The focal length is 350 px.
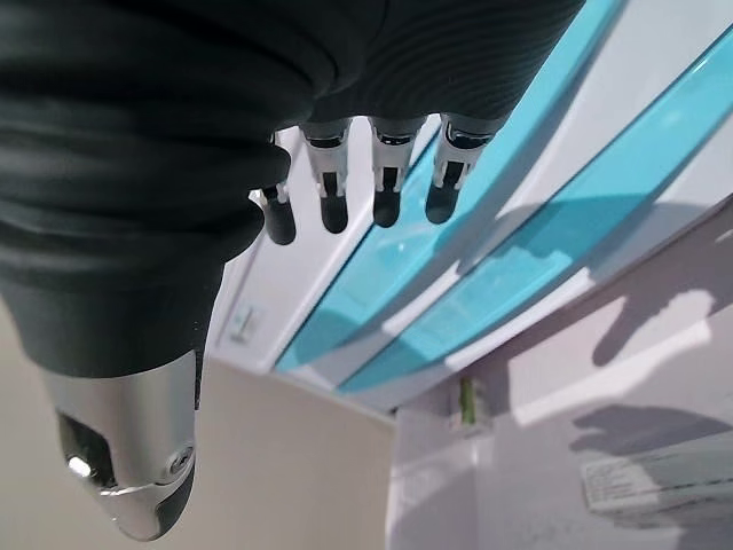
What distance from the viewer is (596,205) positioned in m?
0.236

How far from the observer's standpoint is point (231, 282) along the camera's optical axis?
40.7 cm

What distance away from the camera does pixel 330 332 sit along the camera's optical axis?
424mm

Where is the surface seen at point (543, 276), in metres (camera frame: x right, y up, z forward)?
(0.151, 0.003, 0.291)

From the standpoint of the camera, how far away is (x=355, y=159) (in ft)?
0.842

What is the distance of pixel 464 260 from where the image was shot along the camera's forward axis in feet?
0.967

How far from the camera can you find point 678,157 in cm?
20.5

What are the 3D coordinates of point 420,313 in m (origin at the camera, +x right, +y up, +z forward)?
(0.061, -0.035, 0.359)

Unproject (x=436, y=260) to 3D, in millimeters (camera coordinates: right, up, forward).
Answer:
(65, 16, 301)

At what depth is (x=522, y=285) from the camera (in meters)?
0.302

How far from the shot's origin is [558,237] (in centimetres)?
26.1

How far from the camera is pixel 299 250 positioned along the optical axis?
1.125 ft
